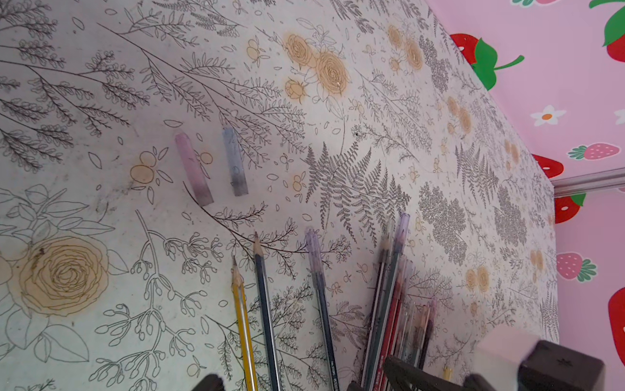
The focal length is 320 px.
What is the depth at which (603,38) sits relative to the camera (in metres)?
0.460

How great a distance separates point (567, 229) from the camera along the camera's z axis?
0.727 metres

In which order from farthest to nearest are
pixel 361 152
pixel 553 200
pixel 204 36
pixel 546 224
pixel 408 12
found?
pixel 553 200 > pixel 546 224 > pixel 408 12 > pixel 361 152 > pixel 204 36

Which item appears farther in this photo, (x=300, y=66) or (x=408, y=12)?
(x=408, y=12)

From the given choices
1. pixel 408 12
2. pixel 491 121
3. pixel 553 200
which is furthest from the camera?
pixel 553 200

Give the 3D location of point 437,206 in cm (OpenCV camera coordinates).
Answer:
(16.3, 1.4, 40.5)

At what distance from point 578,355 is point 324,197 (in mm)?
207

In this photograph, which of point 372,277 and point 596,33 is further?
point 596,33

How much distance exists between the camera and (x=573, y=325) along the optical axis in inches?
25.41

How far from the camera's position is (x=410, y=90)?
15.99 inches

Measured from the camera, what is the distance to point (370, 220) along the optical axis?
324mm

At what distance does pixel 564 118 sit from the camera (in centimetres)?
60.3

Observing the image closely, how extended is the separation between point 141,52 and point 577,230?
0.911m

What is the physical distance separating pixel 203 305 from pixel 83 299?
0.205ft

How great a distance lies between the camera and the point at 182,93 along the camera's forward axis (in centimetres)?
23.2

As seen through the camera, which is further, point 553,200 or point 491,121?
point 553,200

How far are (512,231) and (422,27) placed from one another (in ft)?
1.190

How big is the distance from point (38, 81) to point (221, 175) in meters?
0.104

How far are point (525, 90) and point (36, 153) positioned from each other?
695 mm

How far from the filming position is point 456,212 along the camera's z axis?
432 mm

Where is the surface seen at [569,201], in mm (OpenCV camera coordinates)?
(651, 15, 749)

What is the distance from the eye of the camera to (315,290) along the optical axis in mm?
270

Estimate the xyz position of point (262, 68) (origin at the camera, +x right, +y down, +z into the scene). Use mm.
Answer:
(-40, -98, 275)
